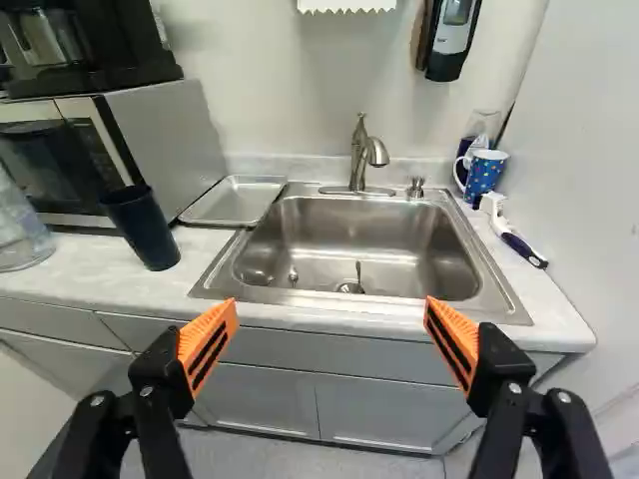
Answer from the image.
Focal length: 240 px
Input: If the cup and the blue mug swapped places, which way would the cup have to move across the image, left or right?
A: right
B: left
Output: A
Input: If a robot wrongly reported which side of the cup the blue mug is on, what did it report, left or right?
A: right
B: left
Output: B
Input: With one ping from a sonar on the camera, would it pick up the echo off the cup after the one off the blue mug?
A: no
B: yes
Output: A
